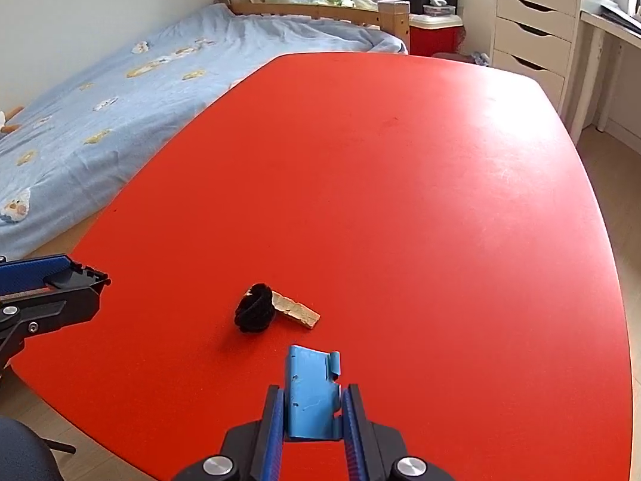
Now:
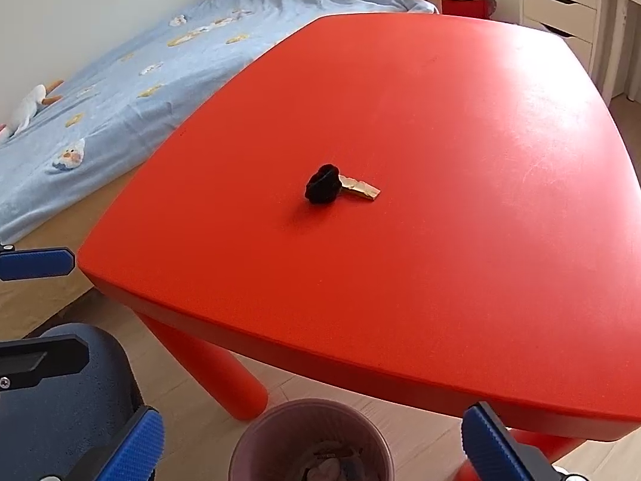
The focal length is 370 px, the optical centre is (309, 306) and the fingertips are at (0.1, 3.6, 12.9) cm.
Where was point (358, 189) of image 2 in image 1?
[294, 314]
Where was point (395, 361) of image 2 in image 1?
out of view
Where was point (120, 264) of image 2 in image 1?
[44, 379]
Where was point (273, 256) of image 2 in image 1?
[199, 395]
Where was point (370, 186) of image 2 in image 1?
[309, 309]
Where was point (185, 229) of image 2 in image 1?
[110, 345]
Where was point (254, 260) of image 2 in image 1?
[180, 397]
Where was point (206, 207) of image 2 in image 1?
[133, 318]
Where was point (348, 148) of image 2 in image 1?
[288, 251]
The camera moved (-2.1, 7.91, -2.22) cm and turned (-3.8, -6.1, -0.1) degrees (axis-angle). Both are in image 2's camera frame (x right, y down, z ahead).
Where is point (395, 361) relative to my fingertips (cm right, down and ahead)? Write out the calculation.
In image 1: out of view, so can't triangulate
Depth by eye ≈ 20.0 cm
Right of the camera ≈ 4.8 cm
Down from the camera ≈ 3.0 cm
From the fingertips = (right, down, depth) - fingertips = (4.8, 3.0, 20.0) - (0.1, 3.6, 12.9) = (4.7, -0.6, 7.1) cm
Would closing now pinch that exact spot? no
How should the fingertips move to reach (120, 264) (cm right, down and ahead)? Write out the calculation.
In image 1: (44, 379)
Lens distortion: too large to triangulate
Depth by eye ≈ 29.5 cm
Right of the camera ≈ -16.8 cm
Down from the camera ≈ -3.7 cm
From the fingertips = (right, down, depth) - fingertips = (-16.8, -3.7, 29.5) - (0.1, 3.6, 12.9) = (-16.9, -7.3, 16.6) cm
Would closing now pinch that exact spot? no
